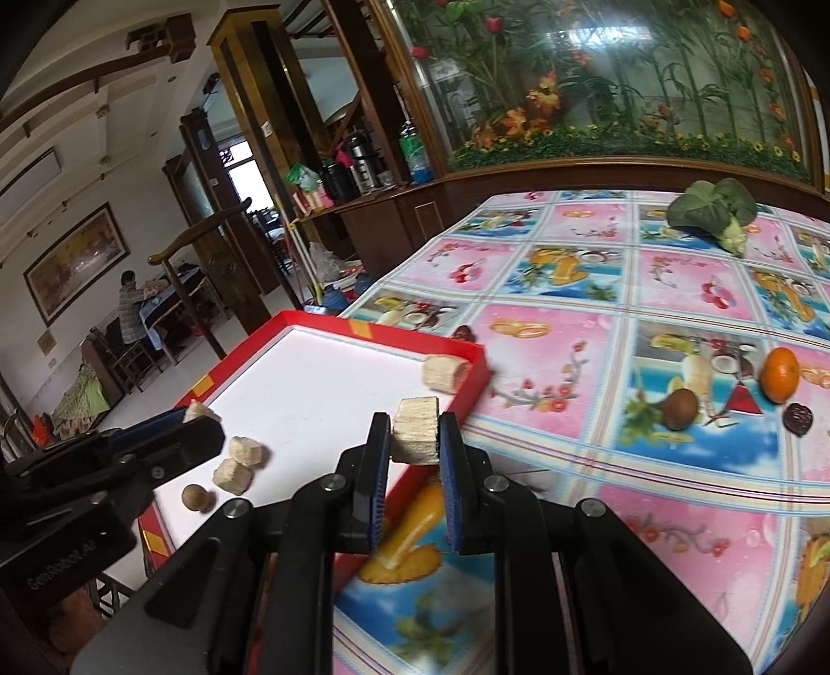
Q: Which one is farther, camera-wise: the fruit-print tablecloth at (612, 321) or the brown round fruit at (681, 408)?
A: I think the fruit-print tablecloth.
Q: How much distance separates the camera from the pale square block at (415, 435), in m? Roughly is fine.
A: 0.11 m, roughly.
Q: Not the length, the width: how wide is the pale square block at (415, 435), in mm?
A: Looks like 16 mm.
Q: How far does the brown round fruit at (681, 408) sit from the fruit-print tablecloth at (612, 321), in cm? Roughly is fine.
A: I get 12 cm.
